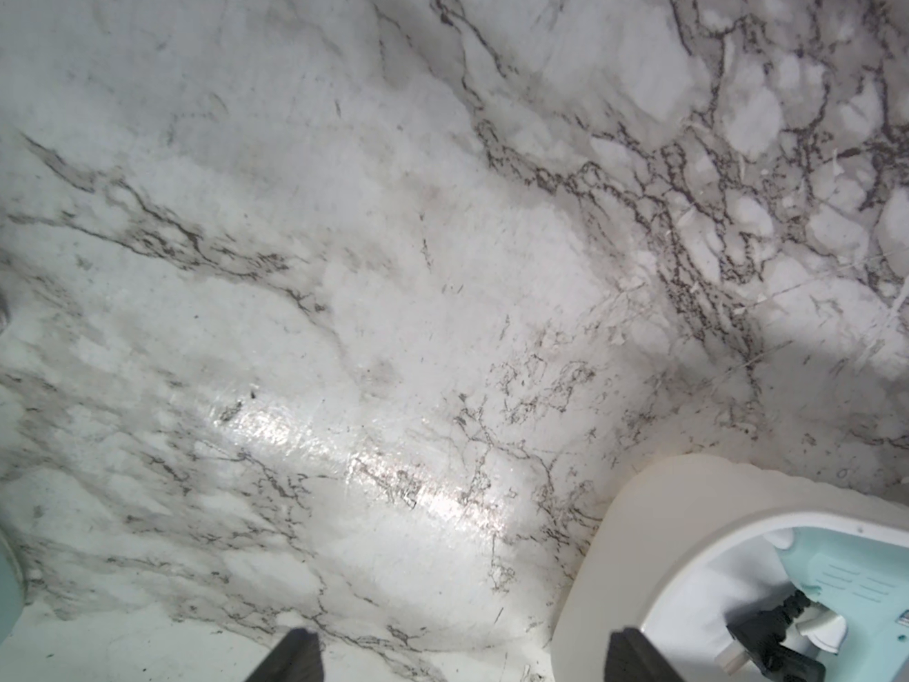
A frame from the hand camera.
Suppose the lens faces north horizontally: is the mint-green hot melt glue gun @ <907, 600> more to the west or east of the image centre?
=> east
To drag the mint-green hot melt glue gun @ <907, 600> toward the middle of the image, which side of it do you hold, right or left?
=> left
